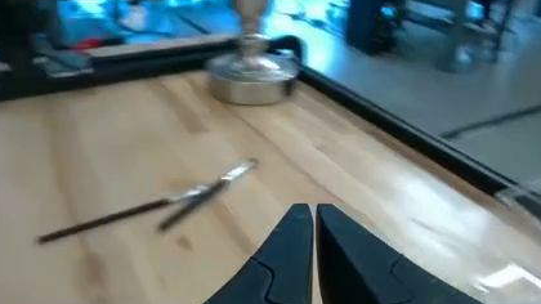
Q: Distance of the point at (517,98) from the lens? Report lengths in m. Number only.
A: 2.718
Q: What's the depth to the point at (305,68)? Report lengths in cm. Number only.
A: 64.9
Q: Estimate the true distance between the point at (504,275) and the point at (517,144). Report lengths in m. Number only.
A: 2.202
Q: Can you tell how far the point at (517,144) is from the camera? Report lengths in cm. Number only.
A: 218.5
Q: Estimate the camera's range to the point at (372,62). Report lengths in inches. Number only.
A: 128.8
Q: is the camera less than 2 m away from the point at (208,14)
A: No.
